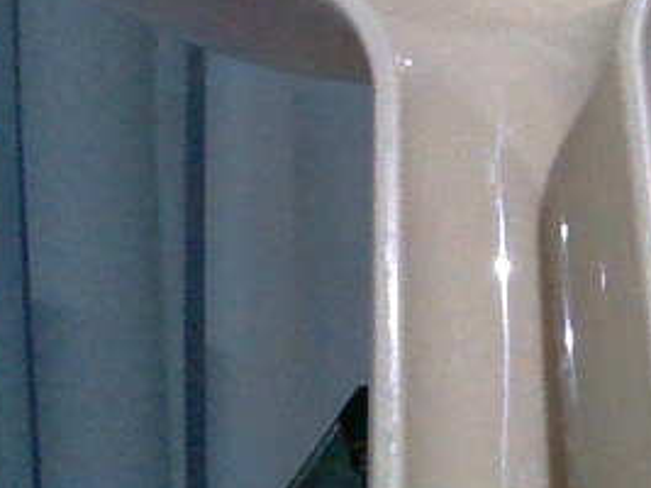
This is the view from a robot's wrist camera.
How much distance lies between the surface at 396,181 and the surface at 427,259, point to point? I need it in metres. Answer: 0.009 m
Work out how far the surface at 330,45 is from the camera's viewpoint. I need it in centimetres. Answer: 11.1 cm
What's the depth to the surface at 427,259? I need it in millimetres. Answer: 92 mm
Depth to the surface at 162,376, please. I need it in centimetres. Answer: 76.7 cm
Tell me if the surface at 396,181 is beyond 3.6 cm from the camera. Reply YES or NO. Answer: YES
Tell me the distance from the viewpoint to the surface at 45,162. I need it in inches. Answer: 28.7 in
